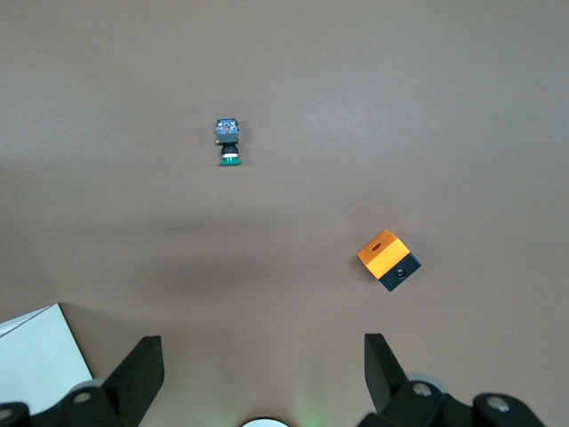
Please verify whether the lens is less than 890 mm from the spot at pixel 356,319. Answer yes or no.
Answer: yes
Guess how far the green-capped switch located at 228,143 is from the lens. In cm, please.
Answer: 60.5 cm
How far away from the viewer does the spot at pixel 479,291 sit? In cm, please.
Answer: 66.3 cm
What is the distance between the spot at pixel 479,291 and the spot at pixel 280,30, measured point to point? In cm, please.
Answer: 60.9 cm
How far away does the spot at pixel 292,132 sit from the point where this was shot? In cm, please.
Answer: 61.6 cm
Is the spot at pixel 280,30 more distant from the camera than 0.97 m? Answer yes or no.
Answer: no
